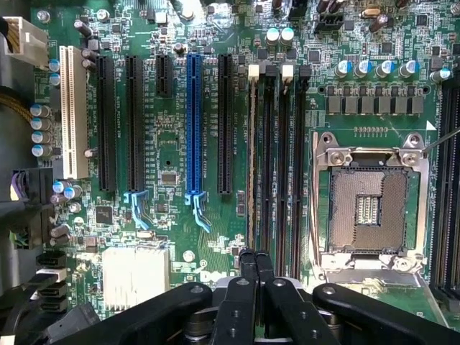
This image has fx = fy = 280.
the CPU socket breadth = 0.076 m
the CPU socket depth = 0.188 m
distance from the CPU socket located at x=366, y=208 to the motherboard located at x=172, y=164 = 0.135 m
